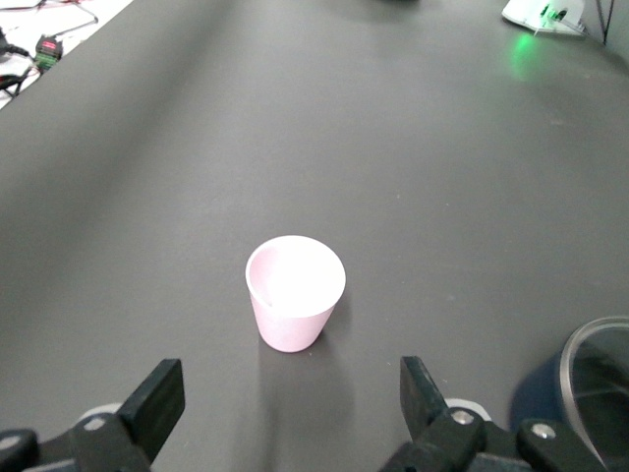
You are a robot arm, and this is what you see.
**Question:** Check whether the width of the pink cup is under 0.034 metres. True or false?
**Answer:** False.

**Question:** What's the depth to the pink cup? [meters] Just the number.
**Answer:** 0.335

